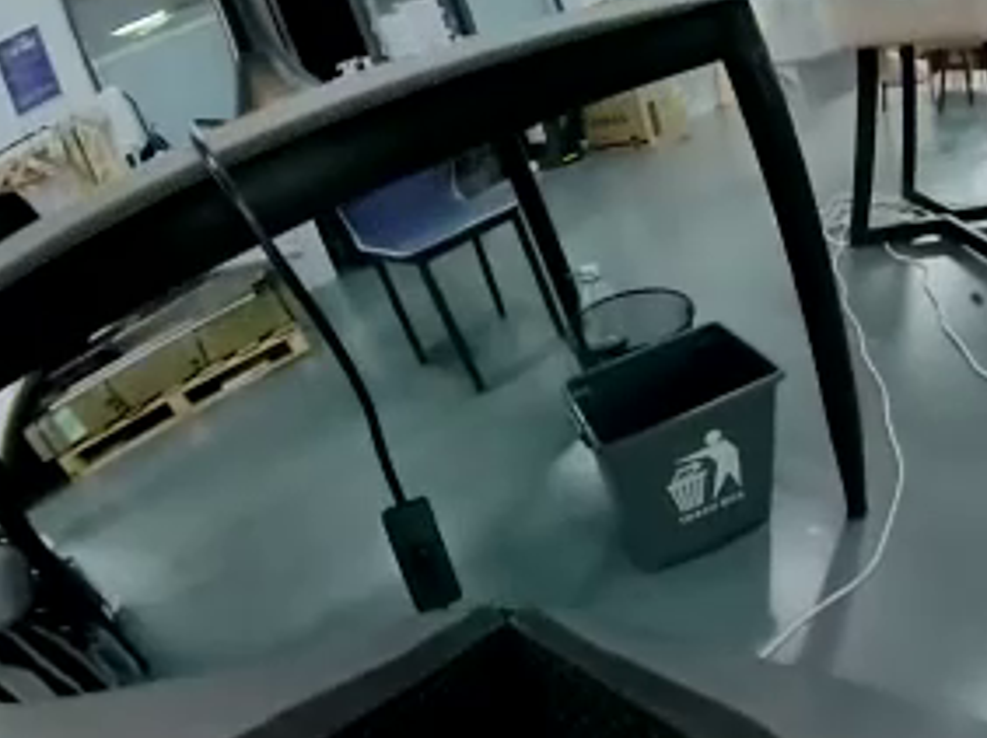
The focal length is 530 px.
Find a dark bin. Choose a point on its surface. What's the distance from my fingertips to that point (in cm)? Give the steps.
Where the fingertips would meet: pixel (471, 603), depth ≈ 10.7 cm
Dark bin: pixel (680, 424), depth ≈ 61.8 cm
Forward = object depth - fingertip depth = 61.8 - 10.7 = 51.1 cm
Right of the fingertips ≈ 21.9 cm
Down from the fingertips ≈ 3.2 cm
Distance = sqrt(forward^2 + right^2 + down^2) = sqrt(51.1^2 + 21.9^2 + 3.2^2) = 55.7 cm
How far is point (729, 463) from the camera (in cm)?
67.3
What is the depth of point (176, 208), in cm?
24.5
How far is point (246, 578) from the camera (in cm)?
105.2
